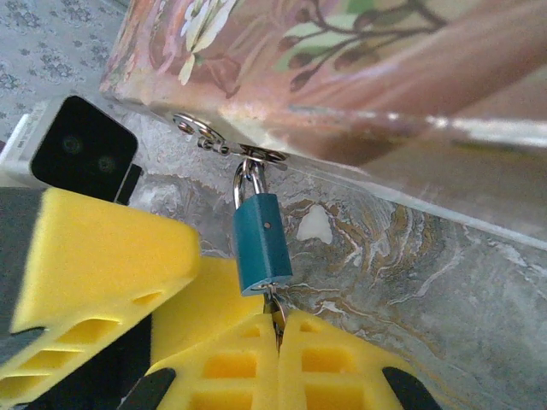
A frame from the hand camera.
**Question:** How far is the blue padlock at <261, 243> from where the picture was taken (cm)? Answer in a sentence.
**Answer:** The blue padlock at <261, 243> sits about 9.0 centimeters away.

**Question:** distance camera point <219, 108>
Give it in cm. Answer in a sentence.
**Answer:** It's 7.8 centimeters away.

**Question:** From where this photo was taken, how far away is point <212, 27> (cm)? Tell me briefly.
**Answer:** Somewhere near 9.0 centimeters.

**Question:** How far from the camera would you say the key at <275, 309> is (cm)? Answer in a sentence.
**Answer:** That's 9.2 centimeters.

